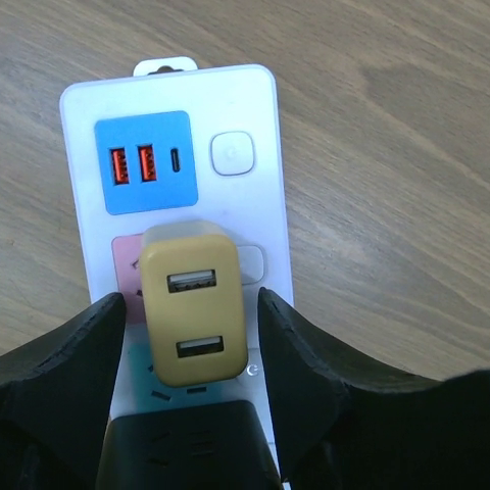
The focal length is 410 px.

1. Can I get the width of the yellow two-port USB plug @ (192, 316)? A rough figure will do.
31 mm
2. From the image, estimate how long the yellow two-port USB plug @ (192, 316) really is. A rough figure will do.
48 mm
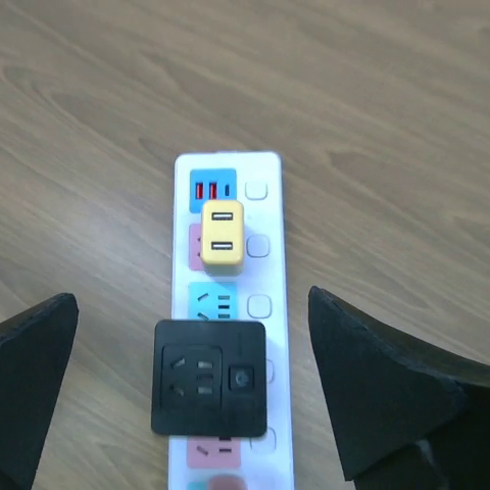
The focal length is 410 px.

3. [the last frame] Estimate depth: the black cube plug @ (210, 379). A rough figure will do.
206 mm
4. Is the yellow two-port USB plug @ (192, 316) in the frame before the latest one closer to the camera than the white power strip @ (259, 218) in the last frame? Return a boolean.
true
